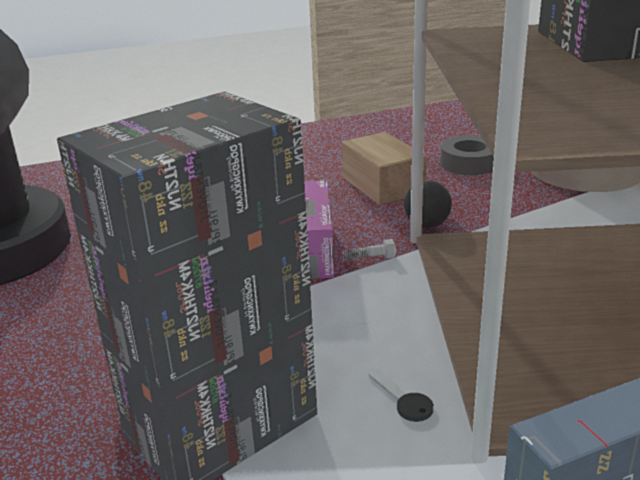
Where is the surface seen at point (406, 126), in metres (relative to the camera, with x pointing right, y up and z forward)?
(0.098, 0.128, 0.834)

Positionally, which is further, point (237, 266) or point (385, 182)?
point (385, 182)

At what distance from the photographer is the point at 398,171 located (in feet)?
2.139

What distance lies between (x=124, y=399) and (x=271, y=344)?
0.084 metres

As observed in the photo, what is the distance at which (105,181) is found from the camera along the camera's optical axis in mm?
300

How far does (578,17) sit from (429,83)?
1.733m

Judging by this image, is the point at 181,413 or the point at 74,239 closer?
the point at 181,413

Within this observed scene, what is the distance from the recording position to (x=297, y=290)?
0.374 metres

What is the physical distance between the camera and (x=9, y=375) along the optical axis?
0.470 m

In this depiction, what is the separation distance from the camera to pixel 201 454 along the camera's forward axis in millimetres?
369

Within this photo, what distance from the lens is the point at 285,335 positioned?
1.246ft

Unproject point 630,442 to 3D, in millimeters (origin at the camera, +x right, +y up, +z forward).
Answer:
(128, -84, 306)

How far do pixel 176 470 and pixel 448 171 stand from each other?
1.463 feet

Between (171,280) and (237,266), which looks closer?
(171,280)

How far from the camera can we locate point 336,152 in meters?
0.775

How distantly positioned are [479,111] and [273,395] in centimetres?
18.0

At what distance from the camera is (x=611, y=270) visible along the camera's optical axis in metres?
0.534
